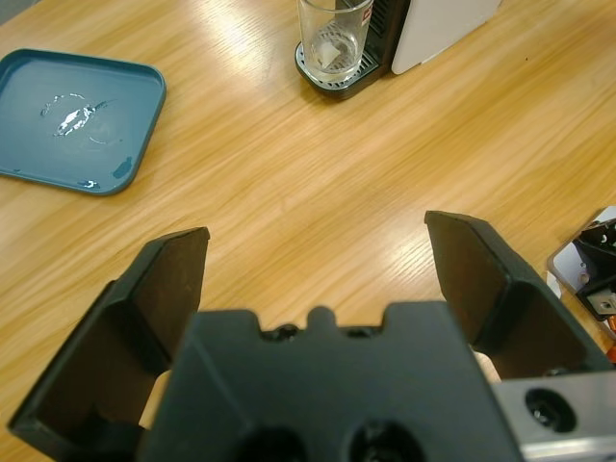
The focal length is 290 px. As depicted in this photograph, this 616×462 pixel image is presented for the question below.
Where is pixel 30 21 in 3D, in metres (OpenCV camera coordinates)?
(-0.401, -0.321, 0.373)

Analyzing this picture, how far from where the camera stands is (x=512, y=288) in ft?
0.24

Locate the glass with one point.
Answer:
(333, 38)

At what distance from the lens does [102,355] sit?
2.65 inches

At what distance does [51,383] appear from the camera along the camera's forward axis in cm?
5.4

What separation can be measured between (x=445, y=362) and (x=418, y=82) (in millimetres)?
393

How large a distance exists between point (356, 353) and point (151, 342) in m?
0.06

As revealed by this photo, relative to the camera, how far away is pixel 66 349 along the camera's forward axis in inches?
2.38

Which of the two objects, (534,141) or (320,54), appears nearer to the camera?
(320,54)

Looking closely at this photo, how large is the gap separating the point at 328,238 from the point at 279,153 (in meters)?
0.12

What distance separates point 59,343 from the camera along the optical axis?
0.28 m

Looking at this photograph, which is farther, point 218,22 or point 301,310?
point 218,22

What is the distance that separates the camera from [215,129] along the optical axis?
33.7cm

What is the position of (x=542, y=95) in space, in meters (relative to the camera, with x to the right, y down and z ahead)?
(0.284, -0.192, 0.350)

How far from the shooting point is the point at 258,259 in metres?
0.30

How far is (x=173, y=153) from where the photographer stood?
330 mm

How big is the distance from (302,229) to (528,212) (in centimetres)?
25.3

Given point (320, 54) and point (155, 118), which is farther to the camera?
point (155, 118)
